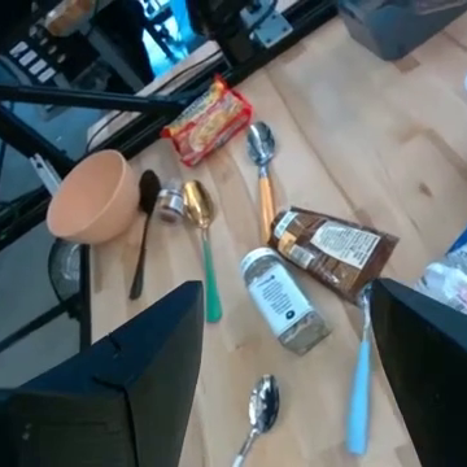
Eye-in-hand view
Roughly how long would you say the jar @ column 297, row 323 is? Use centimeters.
11
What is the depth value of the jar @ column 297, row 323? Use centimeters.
38
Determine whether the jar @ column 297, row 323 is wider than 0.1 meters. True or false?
False
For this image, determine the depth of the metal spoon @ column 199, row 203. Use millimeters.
556
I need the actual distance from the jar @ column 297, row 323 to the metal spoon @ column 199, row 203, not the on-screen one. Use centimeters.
24
